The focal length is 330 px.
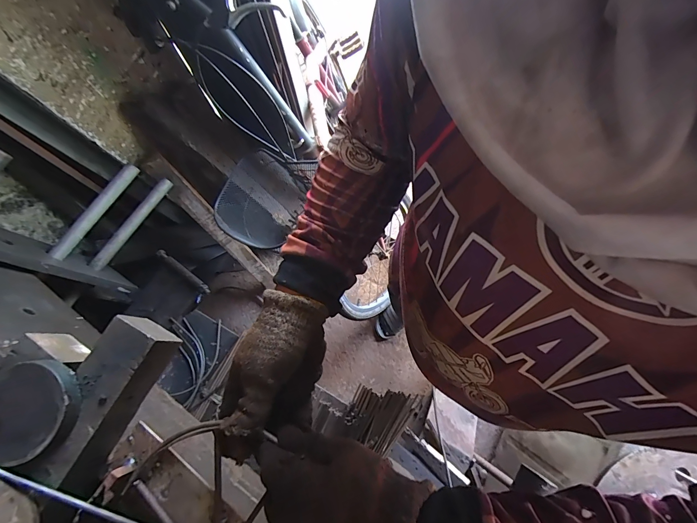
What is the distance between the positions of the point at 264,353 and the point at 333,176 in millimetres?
184

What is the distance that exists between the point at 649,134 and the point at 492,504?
247 millimetres

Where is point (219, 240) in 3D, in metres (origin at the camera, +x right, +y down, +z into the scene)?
(-0.426, -0.070, 1.092)

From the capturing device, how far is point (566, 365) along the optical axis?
0.226 m

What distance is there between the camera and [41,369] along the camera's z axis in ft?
0.922

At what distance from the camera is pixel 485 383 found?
0.288m

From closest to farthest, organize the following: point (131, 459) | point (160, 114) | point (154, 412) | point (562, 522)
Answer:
point (562, 522), point (131, 459), point (154, 412), point (160, 114)

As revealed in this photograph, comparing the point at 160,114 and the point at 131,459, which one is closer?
the point at 131,459

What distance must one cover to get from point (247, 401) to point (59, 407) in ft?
0.498

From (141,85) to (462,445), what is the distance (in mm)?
1266

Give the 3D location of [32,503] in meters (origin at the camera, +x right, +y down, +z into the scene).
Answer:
(-0.255, 0.195, 0.268)

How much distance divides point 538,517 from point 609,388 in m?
0.100

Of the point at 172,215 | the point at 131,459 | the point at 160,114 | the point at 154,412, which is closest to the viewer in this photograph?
the point at 131,459

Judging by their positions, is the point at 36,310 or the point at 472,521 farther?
the point at 36,310

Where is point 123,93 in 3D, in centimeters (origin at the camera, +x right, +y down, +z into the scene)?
(-51.3, -38.3, 75.3)

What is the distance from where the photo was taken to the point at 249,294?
134.7 cm

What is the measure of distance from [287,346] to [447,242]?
0.553 ft

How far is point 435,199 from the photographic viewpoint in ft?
0.814

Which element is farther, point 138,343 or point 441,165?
point 138,343

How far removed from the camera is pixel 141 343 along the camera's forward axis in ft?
1.001

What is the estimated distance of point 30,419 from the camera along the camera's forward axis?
27.1 centimetres

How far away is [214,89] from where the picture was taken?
24.19 inches

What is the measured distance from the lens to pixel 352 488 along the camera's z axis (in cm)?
23.2
